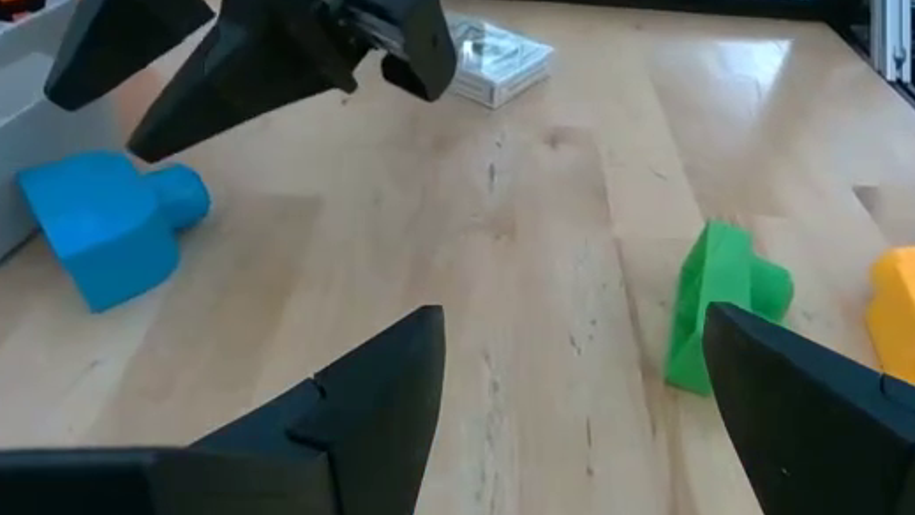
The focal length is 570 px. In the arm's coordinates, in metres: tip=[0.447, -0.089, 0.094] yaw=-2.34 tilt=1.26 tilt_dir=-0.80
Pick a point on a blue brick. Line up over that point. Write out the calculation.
Blue brick: at (113, 226)
Going straight down, the gripper lands: below the picture
Error right in the picture ≈ -0.156 m
Error up in the picture ≈ 0.090 m
Picture right, in the arm's axes = (cos(yaw), sin(yaw)) = (cos(-2.34), sin(-2.34)) = (-0.696, -0.718)
Picture up, in the arm's axes = (-sin(yaw), cos(yaw)) = (0.718, -0.696)
Move = error right × picture right + error up × picture up = -0.156 × (-0.696, -0.718) + 0.090 × (0.718, -0.696) = (0.173, 0.049) m
Goal = tip + move = (0.447, -0.089) + (0.173, 0.049) = (0.620, -0.040) m
Distance to move = √(0.173² + 0.049²) = 0.180 m
Lined up before moving (within 0.02 m)? 0.180 ≥ 0.02, so no
